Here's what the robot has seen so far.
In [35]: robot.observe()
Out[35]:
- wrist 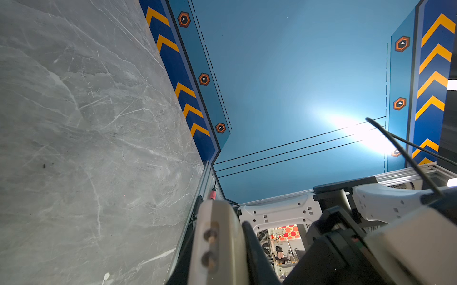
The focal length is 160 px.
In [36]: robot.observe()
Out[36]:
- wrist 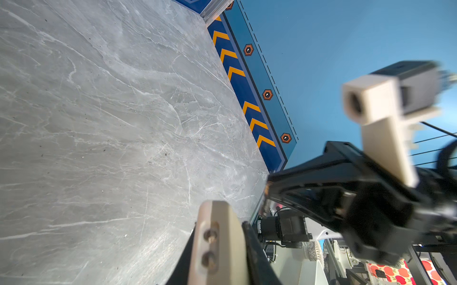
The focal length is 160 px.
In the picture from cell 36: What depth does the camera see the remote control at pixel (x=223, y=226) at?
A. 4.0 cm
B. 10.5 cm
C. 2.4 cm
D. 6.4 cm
D.
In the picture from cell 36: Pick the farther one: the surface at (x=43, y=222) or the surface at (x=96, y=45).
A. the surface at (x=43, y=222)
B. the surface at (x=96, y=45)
B.
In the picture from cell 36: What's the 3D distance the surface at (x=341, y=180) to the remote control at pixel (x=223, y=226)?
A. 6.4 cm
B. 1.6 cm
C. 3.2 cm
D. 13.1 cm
D.
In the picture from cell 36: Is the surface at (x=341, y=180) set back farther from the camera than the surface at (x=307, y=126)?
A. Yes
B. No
B.
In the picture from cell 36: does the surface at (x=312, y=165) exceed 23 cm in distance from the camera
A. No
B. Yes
A.
